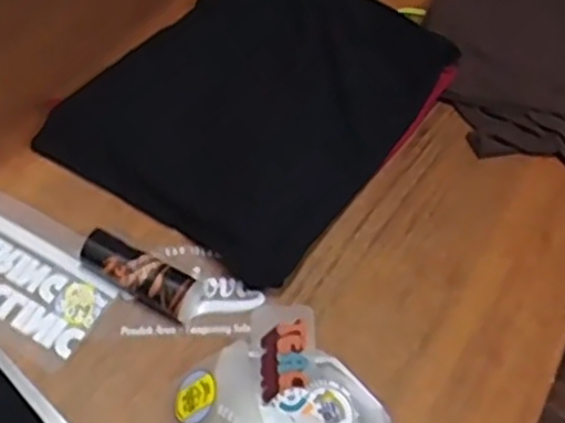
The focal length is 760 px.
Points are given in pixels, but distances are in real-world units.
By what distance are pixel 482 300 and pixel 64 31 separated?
0.639 meters

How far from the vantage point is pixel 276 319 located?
78.7 cm

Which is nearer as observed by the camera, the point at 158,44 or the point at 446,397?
the point at 446,397

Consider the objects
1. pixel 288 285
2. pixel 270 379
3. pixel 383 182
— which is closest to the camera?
pixel 270 379

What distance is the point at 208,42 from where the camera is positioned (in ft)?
3.521

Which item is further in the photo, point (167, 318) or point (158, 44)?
point (158, 44)

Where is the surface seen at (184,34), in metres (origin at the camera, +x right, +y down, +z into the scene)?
(-0.142, -0.255, 1.071)

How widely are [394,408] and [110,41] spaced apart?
596 mm

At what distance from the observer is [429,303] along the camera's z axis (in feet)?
2.973

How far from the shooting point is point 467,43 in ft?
3.654

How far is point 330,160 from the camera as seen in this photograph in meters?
1.031

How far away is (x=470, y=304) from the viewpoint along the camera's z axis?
2.992 feet

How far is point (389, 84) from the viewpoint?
1074 millimetres

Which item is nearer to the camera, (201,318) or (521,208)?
(201,318)

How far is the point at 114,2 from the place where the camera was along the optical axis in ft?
3.417

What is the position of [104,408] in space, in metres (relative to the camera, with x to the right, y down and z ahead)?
(-0.180, 0.198, 0.777)

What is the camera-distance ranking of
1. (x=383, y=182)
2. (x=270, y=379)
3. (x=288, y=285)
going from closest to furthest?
(x=270, y=379) → (x=288, y=285) → (x=383, y=182)

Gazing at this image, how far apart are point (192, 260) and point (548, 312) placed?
418 mm

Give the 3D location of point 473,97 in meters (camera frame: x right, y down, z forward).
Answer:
(0.269, -0.161, 1.075)

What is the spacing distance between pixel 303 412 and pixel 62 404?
0.793 ft

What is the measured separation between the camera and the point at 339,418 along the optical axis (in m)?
0.779

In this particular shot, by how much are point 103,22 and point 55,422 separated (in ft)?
1.767

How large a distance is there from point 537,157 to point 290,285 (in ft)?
1.330
